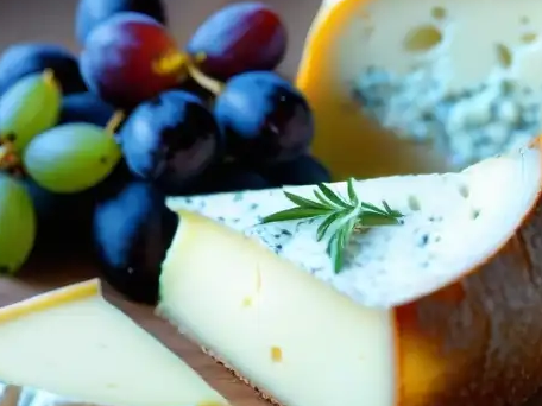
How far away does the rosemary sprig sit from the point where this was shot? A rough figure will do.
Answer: 43 centimeters
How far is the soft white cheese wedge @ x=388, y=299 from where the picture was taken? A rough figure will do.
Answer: 41 centimeters
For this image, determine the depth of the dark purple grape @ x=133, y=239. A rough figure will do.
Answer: 47 centimeters
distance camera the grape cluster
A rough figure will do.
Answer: 48 centimeters
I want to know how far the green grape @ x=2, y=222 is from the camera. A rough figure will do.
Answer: 47 centimeters
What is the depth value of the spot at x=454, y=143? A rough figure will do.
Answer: 52 centimeters
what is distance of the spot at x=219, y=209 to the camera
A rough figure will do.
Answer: 45 centimeters
